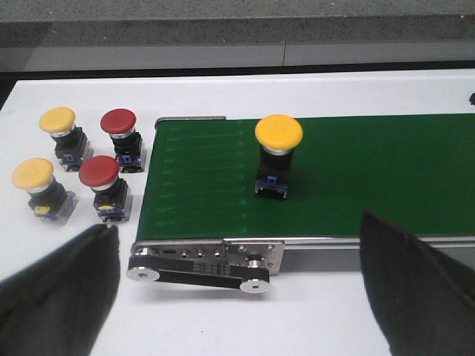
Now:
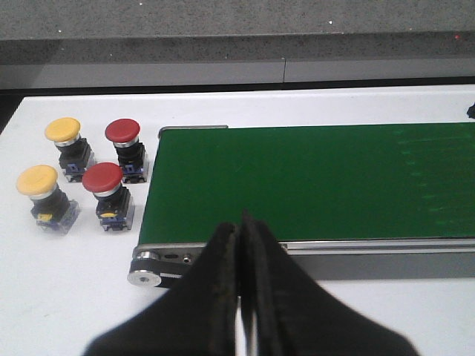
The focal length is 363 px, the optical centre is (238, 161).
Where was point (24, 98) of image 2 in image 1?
[17, 82]
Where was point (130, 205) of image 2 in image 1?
[128, 195]
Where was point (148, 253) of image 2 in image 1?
[145, 249]
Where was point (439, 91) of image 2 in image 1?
[442, 76]
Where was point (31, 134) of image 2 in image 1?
[26, 121]
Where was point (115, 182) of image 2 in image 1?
[111, 176]
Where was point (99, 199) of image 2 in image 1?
[96, 192]
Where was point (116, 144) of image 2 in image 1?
[112, 136]
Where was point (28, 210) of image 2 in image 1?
[26, 201]
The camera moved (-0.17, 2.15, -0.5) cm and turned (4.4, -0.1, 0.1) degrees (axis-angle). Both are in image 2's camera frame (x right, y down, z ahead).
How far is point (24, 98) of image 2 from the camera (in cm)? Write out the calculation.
In image 1: (17, 82)
Lens distortion: small
Corrected for the turn = (17, 82) rotated by (-4.4, 0.1, -0.1) degrees = (21, 111)
Disparity in y = 111 - 98 = 13 px
Pixels from centre = 111 - 161 = -50 px
Depth = (focal length · move down - pixels from centre · move ahead) / disparity = (363 · 2.15 - (-50) · (-0.5)) / 13 = (780.45 - 25) / 13 = 755.45 / 13 = 58.1 cm
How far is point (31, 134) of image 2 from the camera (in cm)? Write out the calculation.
In image 1: (26, 121)
Lens distortion: small
Corrected for the turn = (26, 121) rotated by (-4.4, 0.1, -0.1) degrees = (28, 149)
Disparity in y = 149 - 134 = 15 px
Pixels from centre = 149 - 161 = -12 px
Depth = (focal length · move down - pixels from centre · move ahead) / disparity = (363 · 2.15 - (-12) · (-0.5)) / 15 = (780.45 - 6) / 15 = 774.45 / 15 = 51.6 cm
